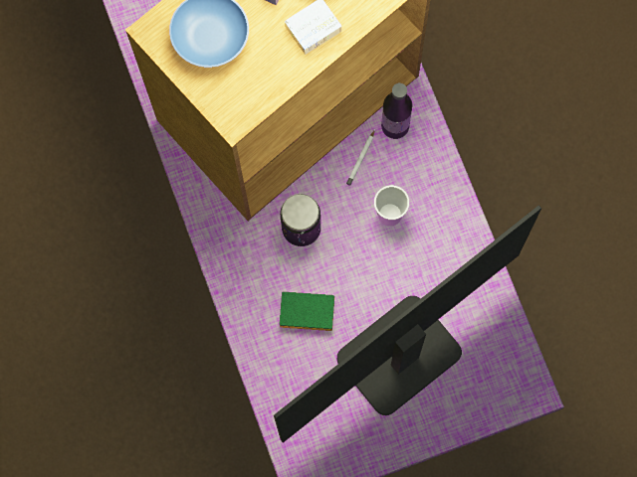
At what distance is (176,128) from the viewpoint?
10.755 feet

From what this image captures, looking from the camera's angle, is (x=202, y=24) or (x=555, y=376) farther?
(x=555, y=376)

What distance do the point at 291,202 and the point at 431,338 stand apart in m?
0.405

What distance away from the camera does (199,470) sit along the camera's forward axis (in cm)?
409.1

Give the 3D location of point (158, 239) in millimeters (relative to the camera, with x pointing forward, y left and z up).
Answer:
(4236, 421, -4)

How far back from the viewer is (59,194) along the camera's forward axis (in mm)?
4269

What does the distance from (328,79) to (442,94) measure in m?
1.198

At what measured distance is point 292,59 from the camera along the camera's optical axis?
114.28 inches

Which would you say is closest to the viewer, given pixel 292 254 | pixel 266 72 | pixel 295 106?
pixel 266 72

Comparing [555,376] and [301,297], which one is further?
[555,376]

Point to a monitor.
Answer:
(399,344)

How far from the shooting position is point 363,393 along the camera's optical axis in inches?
129.31

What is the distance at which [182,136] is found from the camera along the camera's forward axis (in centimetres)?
328.9

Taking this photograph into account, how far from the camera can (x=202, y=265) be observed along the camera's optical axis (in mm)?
3362

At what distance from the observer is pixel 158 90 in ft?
10.213

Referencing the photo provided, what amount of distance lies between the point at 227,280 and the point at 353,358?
58.6 centimetres

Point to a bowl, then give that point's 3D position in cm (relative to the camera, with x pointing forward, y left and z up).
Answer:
(209, 31), at (291.3, 19.7, 37.6)

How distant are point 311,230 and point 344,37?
0.494 metres

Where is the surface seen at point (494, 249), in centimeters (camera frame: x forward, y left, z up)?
(291.7, -31.8, -2.1)
